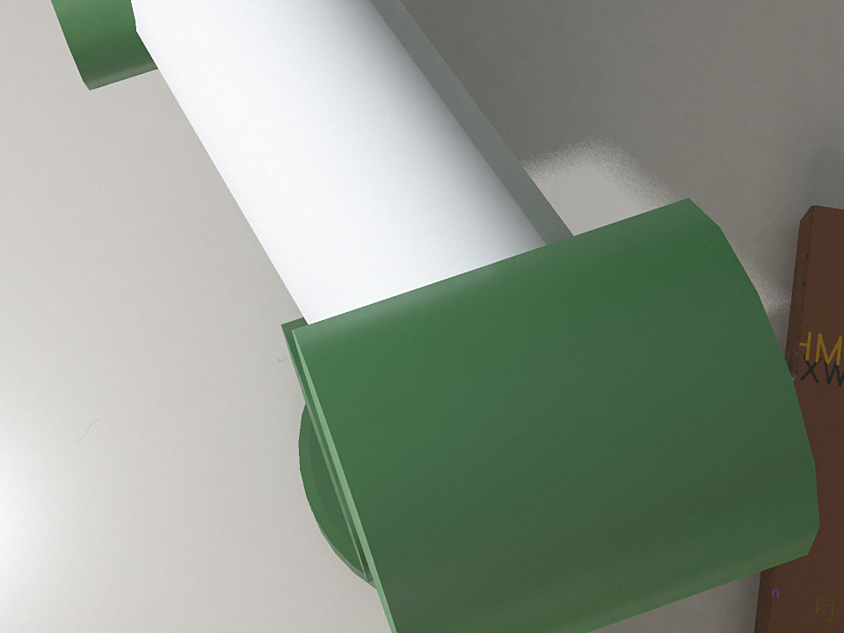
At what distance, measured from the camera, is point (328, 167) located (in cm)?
40.6

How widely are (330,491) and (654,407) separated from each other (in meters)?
0.270

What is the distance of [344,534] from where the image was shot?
602 millimetres

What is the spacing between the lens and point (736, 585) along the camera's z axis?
63.4cm

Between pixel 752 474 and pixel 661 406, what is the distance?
23 millimetres

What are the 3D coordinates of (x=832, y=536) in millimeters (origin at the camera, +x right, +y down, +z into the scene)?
(142, 76, 618)

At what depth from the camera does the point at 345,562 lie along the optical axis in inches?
24.52

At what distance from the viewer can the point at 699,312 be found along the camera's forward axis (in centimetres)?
35.4

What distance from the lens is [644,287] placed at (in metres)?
0.359

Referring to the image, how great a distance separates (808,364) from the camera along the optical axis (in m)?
0.633

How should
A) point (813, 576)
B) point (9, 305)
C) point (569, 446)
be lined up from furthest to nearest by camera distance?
point (9, 305), point (813, 576), point (569, 446)

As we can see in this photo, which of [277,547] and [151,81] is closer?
[277,547]

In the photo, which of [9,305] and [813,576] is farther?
[9,305]

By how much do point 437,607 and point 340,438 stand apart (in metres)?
0.039

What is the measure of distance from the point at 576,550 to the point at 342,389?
0.184 feet

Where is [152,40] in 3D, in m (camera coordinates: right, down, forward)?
(-0.071, -0.073, 0.470)

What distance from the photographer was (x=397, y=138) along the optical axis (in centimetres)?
40.3

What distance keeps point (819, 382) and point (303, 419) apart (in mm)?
183

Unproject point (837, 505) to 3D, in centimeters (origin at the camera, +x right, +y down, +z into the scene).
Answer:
(14.5, 6.6, 62.1)

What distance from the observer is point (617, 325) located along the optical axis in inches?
13.95

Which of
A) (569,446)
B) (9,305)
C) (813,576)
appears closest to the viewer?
(569,446)

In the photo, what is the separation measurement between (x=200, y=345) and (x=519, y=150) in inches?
5.52
